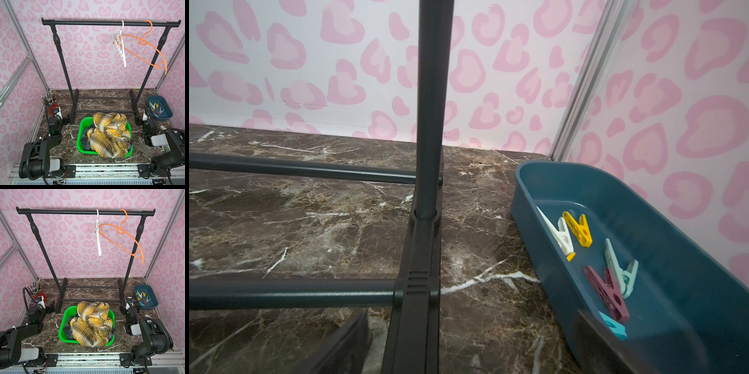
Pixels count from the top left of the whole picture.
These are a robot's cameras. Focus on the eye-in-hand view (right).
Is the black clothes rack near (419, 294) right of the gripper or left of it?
left
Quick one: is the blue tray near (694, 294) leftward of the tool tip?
No.
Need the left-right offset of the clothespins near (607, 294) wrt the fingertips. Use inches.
right by 5.5
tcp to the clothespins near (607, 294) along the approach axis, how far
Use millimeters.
88
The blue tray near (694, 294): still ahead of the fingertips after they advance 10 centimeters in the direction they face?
No.
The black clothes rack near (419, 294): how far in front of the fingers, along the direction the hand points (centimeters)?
4.8
